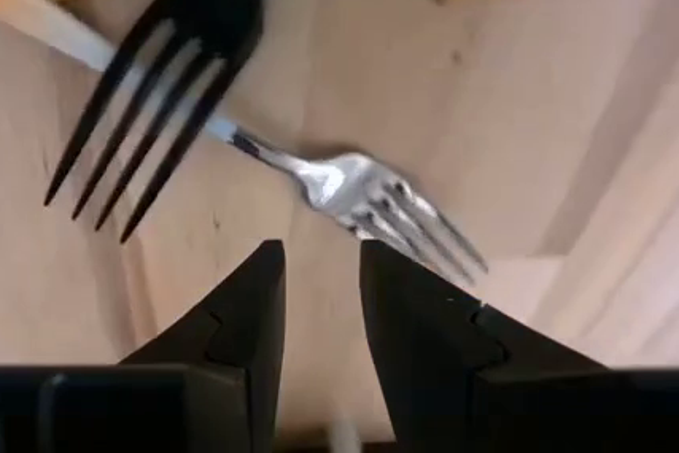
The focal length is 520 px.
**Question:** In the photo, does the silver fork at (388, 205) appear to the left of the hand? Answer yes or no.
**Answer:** no

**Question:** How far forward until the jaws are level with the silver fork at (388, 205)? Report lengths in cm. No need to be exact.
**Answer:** 3 centimetres

